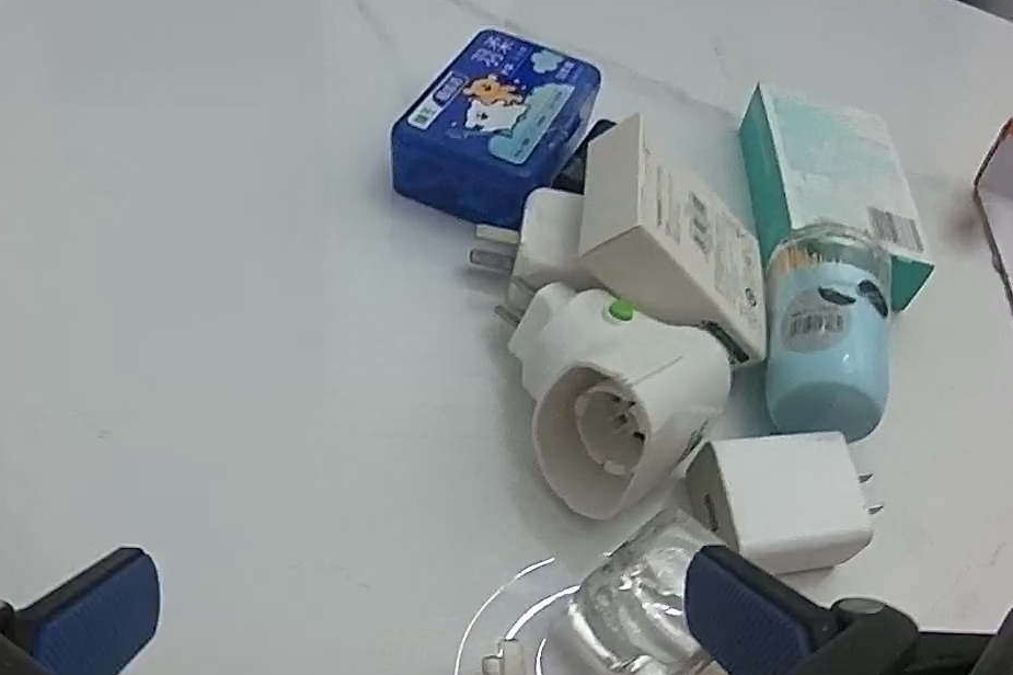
To push the light-blue jar off the nearer of the photo's left and right edges, which side of it do I poke, left or right? Answer: left
With image rows numbered from the top starting at zero, is the row number of the light-blue jar larger than that of the white charger? Answer: no
